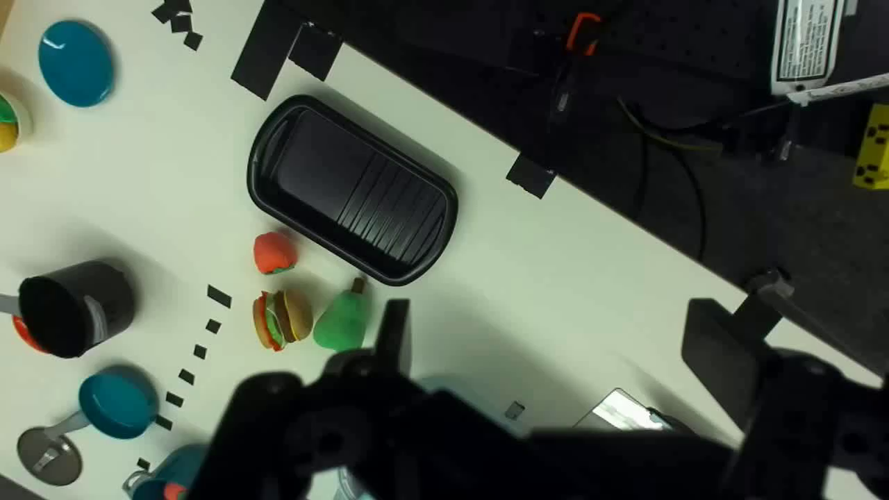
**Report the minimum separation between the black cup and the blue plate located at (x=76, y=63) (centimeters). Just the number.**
20.4

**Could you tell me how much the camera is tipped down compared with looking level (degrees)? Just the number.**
70

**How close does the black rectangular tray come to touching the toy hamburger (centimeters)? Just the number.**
7.9

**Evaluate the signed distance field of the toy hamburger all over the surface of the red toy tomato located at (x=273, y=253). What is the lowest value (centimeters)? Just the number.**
2.7

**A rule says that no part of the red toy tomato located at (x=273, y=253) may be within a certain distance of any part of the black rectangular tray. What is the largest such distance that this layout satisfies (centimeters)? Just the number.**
2.1

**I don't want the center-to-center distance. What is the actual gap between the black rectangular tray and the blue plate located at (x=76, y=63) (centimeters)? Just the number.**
20.2

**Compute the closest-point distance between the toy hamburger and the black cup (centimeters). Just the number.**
20.5

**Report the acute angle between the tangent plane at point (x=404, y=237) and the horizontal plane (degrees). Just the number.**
8

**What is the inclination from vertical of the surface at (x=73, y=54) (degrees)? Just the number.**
88

